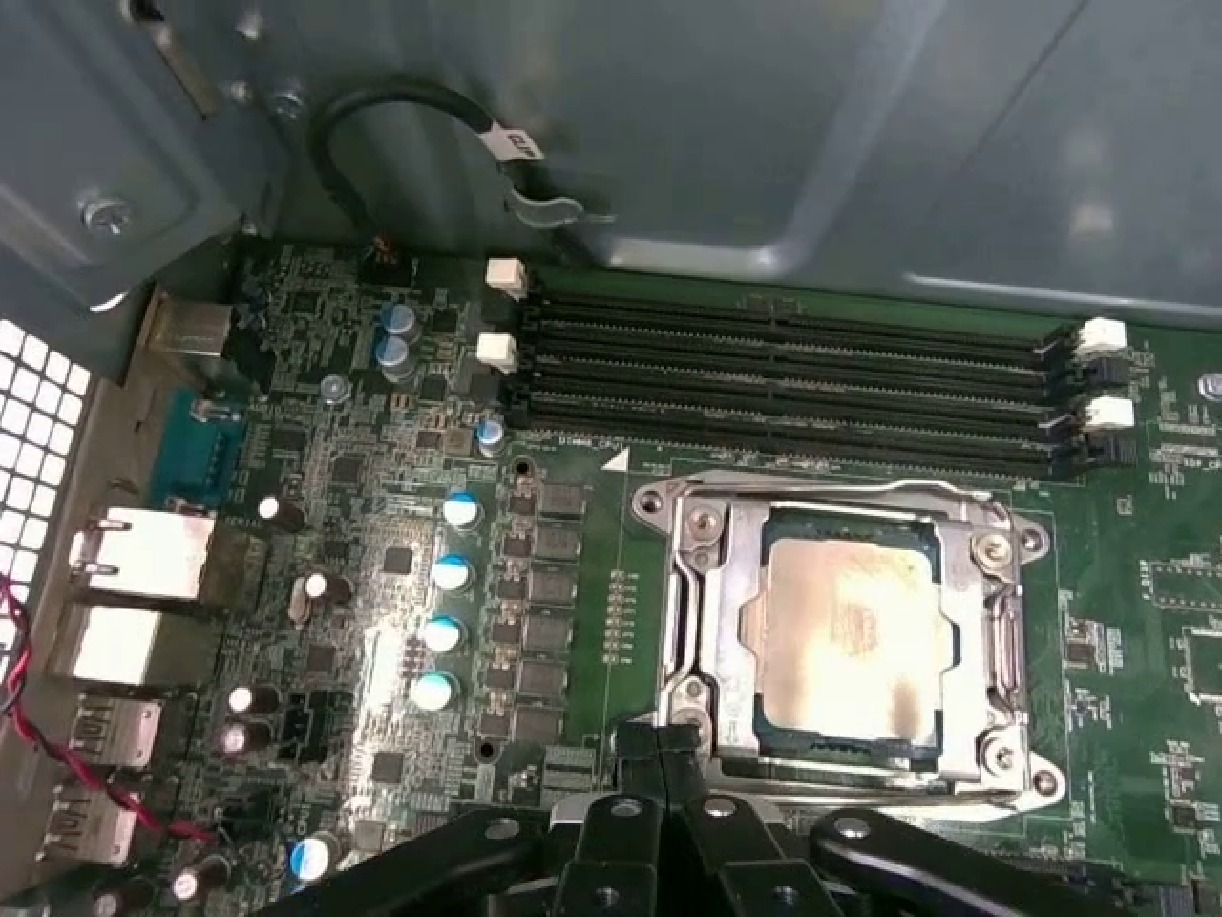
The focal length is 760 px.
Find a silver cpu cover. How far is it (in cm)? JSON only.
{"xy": [842, 648], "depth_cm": 17.0}
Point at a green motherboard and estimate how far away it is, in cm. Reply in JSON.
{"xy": [1127, 593], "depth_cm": 18.3}
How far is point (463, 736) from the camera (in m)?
0.170
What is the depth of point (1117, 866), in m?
0.166
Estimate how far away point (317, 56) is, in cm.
14.2
